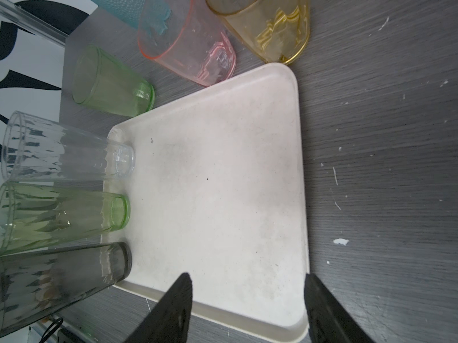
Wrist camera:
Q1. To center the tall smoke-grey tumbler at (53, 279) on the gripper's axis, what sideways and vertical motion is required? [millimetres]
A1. Go 241 mm to the left and 124 mm down.

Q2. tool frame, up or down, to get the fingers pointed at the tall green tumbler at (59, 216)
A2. In the gripper's own frame, pointing straight at the tall green tumbler at (59, 216) requires the gripper to move down.

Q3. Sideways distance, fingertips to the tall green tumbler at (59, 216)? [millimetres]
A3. It's 249 mm to the left.

